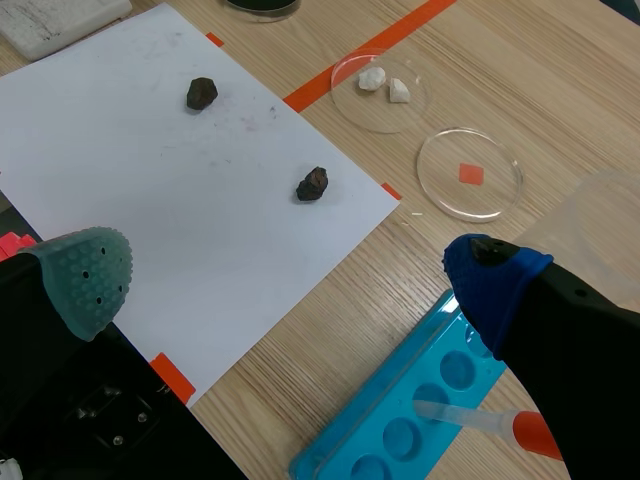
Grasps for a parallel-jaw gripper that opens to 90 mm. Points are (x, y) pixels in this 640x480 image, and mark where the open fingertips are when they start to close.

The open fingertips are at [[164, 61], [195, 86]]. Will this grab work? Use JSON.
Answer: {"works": false, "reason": "finger_hits_object"}

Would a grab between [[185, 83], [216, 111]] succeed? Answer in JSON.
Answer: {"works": true}

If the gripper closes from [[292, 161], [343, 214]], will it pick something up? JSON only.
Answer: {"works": true}

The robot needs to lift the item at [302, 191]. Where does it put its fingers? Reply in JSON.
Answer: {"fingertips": [[296, 173], [330, 206]]}

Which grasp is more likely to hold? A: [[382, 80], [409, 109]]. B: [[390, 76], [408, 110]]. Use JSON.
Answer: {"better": "B", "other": "blocked"}

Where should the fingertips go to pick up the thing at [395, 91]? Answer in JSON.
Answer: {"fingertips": [[385, 114], [403, 74]]}

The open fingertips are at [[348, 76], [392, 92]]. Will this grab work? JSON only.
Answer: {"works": false, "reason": "blocked"}

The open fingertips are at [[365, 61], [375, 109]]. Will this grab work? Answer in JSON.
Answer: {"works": true}

